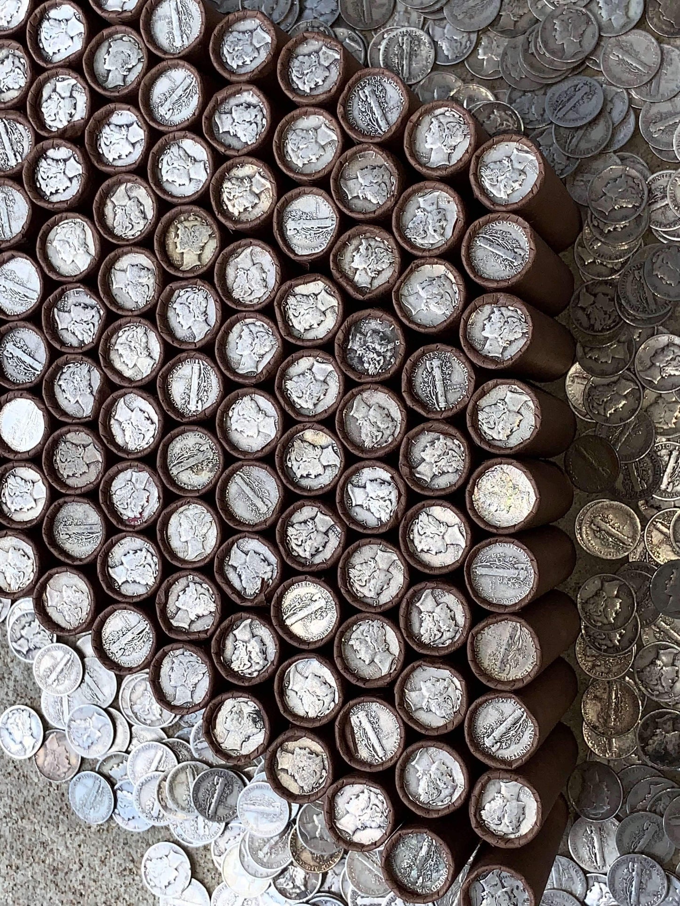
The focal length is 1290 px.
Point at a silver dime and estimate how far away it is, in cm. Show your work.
Position in the image: (309, 689)
Edges: (296, 660), (322, 717)
Size in pixels = √((322 - 296)² + (717 - 660)²) = 63 px
Physical size ≈ 1.8 cm
Depth = focal length × physical size / size in pixels = 1290 × 1.8 / 63 = 36.9 cm
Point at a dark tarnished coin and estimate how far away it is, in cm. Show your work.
Position in the image: (592, 464)
Edges: (580, 437), (604, 490)
Size in pixels = √((604 - 580)² + (490 - 437)²) = 58 px
Physical size ≈ 1.8 cm
Depth = focal length × physical size / size in pixels = 1290 × 1.8 / 58 = 40.0 cm
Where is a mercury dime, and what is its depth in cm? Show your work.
Position in the image: (373, 732)
Edges: (364, 701), (383, 762)
Size in pixels = √((383 - 364)² + (762 - 701)²) = 64 px
Physical size ≈ 1.8 cm
Depth = focal length × physical size / size in pixels = 1290 × 1.8 / 64 = 36.3 cm
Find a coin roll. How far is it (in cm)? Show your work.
Position in the image: (527, 794)
Edges: (481, 837), (575, 737)
Size in pixels = √((575 - 481)² + (837 - 737)²) = 137 px
Physical size ≈ 3.8 cm
Depth = focal length × physical size / size in pixels = 1290 × 3.8 / 137 = 35.8 cm
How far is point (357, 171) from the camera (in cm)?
36.5
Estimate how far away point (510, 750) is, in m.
0.355
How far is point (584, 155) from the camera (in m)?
0.399
